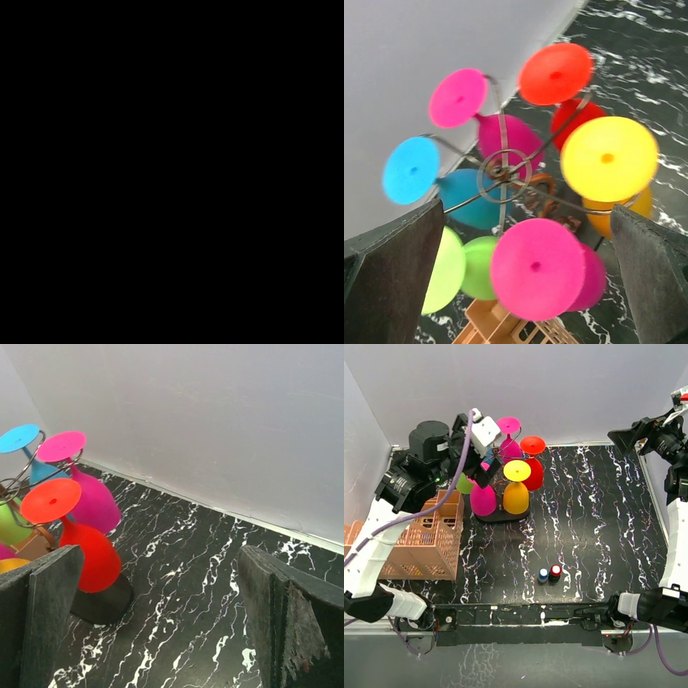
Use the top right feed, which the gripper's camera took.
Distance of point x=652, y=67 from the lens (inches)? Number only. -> 23.7
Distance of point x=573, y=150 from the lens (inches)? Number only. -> 9.3
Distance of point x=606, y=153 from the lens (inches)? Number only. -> 8.9
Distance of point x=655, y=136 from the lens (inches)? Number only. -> 21.6
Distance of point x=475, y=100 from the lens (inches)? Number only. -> 12.0
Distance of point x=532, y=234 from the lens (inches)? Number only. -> 8.8
